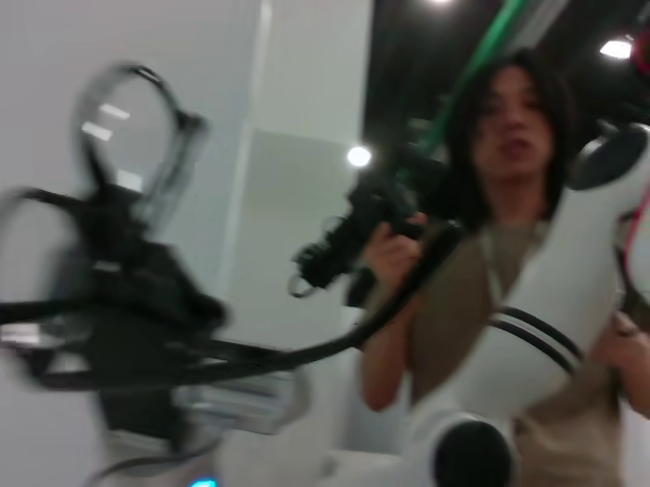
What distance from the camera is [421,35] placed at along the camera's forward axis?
400.9 centimetres

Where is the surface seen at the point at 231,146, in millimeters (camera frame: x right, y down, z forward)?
(-125, -143, 886)

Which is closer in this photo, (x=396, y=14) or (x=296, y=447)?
(x=296, y=447)

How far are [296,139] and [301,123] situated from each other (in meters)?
0.07

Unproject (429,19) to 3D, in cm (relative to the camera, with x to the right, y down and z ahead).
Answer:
(68.8, -141.3, 387.8)

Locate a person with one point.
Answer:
(507,131)

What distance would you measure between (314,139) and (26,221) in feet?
4.37

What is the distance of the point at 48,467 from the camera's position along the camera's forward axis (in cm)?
70.8

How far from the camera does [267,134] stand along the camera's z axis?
6.604 ft

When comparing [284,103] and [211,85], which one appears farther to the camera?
[284,103]

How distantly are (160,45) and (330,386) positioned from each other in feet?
3.76

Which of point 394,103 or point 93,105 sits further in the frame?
point 394,103

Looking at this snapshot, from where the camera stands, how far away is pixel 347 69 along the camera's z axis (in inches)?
84.65

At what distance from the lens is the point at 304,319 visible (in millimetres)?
1822

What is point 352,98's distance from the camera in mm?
2113

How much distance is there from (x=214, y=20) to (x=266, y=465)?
1.15 metres

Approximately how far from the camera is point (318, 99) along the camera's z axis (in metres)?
2.09

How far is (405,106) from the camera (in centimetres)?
473.8
